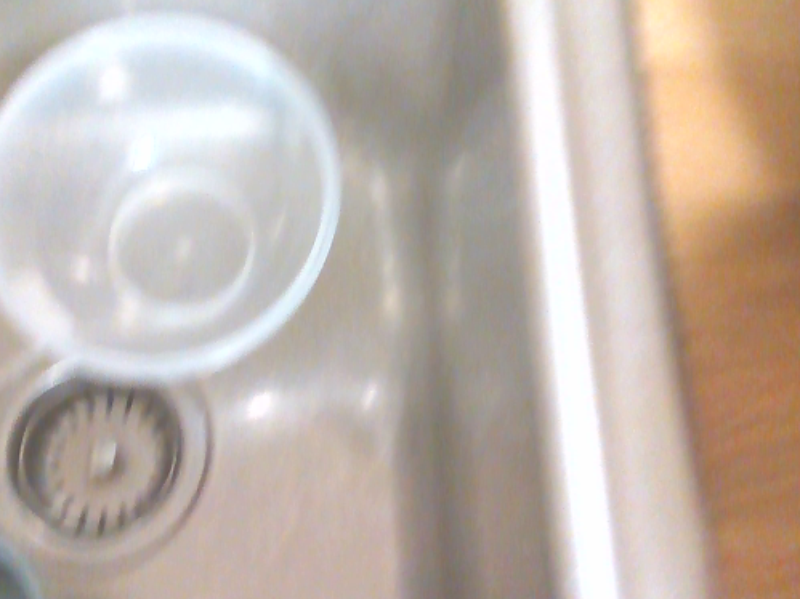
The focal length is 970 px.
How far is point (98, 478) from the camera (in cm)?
46.3
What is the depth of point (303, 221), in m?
0.437
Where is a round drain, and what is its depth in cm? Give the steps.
Position in the image: (90, 466)
Edge pixels: (69, 560), (106, 385)
Span in pixels = sqrt((106 - 69)^2 + (560 - 385)^2) = 179 px
Actual span: about 8.2 cm
Depth = focal length * actual span / span in pixels = 970 * 8.2 / 179 = 44.4 cm
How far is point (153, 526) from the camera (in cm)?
45.5
